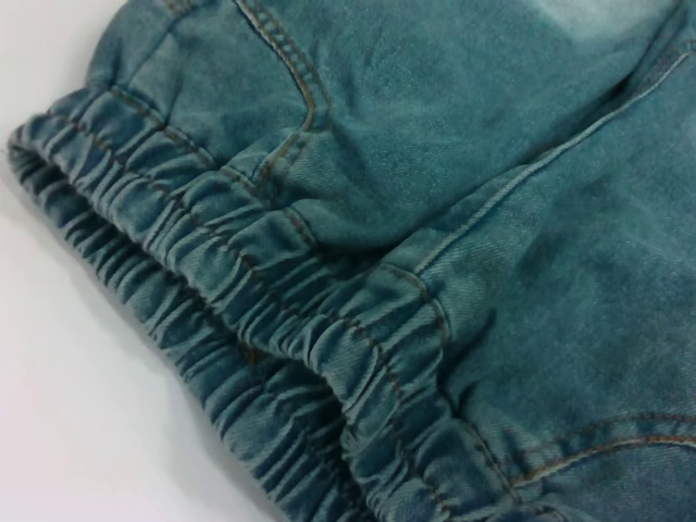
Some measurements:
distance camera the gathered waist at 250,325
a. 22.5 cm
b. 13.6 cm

a. 22.5 cm

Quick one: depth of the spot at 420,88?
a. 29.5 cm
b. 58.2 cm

a. 29.5 cm

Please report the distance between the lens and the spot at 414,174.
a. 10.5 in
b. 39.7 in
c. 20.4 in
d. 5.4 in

a. 10.5 in

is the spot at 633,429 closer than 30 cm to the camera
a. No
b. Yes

b. Yes

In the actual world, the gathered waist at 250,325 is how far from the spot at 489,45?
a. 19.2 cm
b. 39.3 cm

a. 19.2 cm

